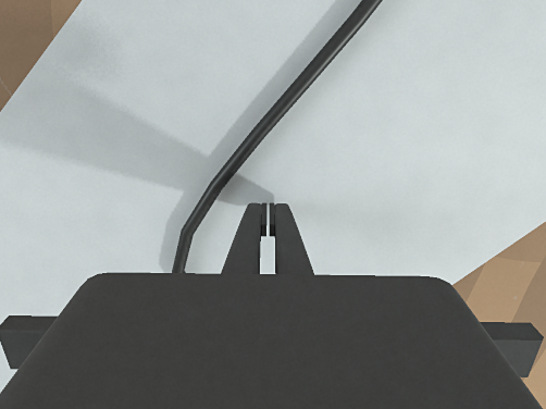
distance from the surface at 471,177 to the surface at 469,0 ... 3in.
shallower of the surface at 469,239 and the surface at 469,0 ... The surface at 469,0.
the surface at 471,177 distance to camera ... 7in.
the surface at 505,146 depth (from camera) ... 7in.
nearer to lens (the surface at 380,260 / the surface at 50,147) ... The surface at 50,147.
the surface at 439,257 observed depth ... 8in.
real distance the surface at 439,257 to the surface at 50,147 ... 8in.
